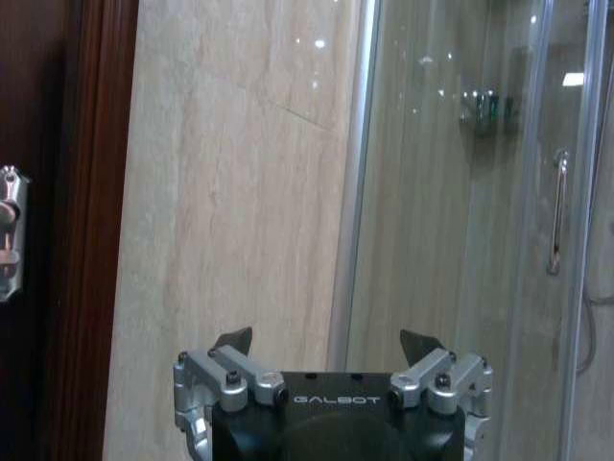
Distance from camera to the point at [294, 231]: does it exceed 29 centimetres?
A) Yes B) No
A
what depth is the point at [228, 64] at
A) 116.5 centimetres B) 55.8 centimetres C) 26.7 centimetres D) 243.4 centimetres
B
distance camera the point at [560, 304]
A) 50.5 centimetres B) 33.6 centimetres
A
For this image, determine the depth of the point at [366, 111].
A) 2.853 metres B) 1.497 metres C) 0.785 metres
C
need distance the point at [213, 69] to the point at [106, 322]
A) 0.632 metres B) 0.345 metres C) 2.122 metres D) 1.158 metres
B
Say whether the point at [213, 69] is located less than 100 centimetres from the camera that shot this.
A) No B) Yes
B
